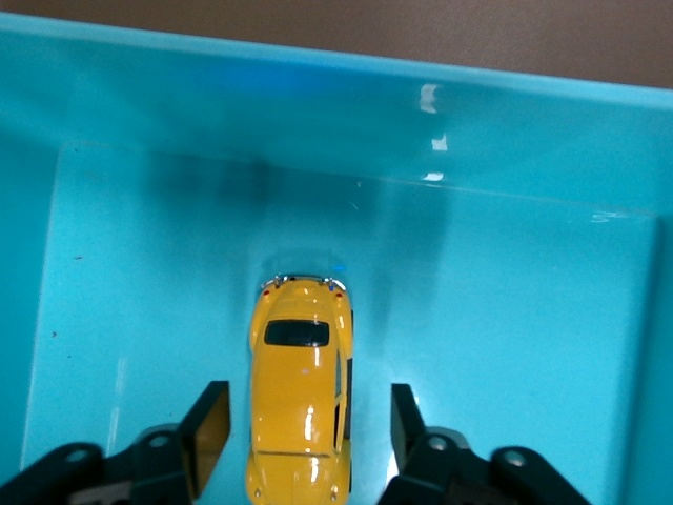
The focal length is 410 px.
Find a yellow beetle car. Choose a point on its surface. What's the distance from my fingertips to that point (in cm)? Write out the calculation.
Where the fingertips would meet: pixel (312, 402), depth: about 16.4 cm
Yellow beetle car: pixel (300, 401), depth: about 15.9 cm
Ahead = object depth - fingertip depth = 15.9 - 16.4 = -0.5 cm
Right of the fingertips: about -0.4 cm
Down from the fingertips: about -0.2 cm
Straight-line distance = sqrt(ahead^2 + right^2 + down^2) = sqrt((-0.5)^2 + (-0.4)^2 + (-0.2)^2) = 0.7 cm
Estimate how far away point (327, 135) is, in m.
0.158
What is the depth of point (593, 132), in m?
0.124
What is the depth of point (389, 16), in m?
0.195
